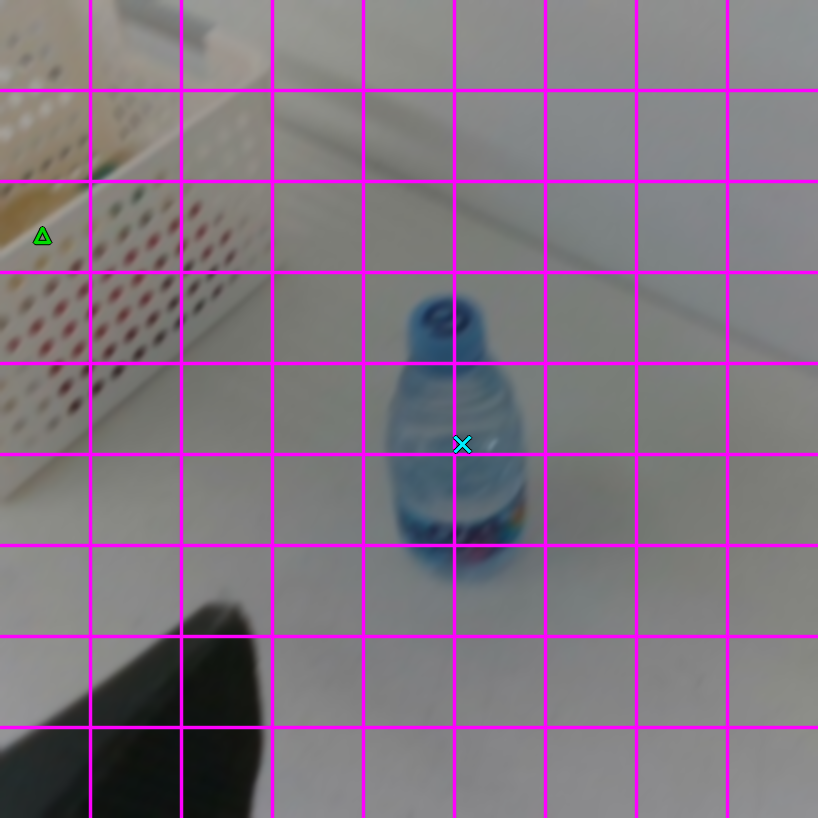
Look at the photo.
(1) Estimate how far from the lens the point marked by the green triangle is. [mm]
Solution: 479
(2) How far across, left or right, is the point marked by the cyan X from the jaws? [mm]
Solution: left by 31
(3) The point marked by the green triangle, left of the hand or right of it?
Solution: left
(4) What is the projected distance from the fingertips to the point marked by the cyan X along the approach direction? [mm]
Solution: 314
